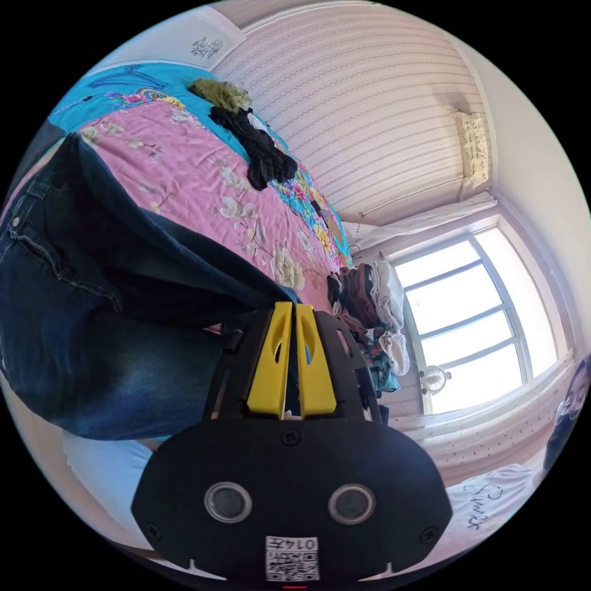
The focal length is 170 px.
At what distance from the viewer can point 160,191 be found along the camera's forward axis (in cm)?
23.0

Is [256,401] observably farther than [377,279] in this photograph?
No

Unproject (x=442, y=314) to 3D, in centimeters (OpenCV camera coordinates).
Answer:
(156.1, 14.5, 148.7)

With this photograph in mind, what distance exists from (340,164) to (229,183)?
1.535m

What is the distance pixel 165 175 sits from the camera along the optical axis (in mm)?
240

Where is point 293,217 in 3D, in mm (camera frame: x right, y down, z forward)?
(-19, -396, 758)

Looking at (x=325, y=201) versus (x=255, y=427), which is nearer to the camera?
(x=255, y=427)

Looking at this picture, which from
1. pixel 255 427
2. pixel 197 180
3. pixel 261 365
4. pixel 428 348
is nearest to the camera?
pixel 255 427

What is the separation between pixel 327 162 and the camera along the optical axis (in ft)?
4.499

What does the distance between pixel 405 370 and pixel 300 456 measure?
38.40 inches

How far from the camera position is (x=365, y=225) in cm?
186.2

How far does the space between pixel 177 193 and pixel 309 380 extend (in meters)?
0.408

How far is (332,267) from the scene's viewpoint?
3.224ft

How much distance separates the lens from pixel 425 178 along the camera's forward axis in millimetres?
1358

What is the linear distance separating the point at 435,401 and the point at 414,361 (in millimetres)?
473

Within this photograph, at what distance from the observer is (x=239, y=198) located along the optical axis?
1.483 ft

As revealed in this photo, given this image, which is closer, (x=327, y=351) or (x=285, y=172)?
(x=327, y=351)

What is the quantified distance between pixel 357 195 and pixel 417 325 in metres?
1.607

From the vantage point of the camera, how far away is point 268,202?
576 millimetres

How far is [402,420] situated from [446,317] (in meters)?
1.133

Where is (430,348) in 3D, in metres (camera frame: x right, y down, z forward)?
(1.378, 0.490, 1.451)

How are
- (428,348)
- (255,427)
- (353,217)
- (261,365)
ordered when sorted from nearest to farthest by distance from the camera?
(255,427), (261,365), (428,348), (353,217)

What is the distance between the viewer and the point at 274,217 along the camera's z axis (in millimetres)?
581
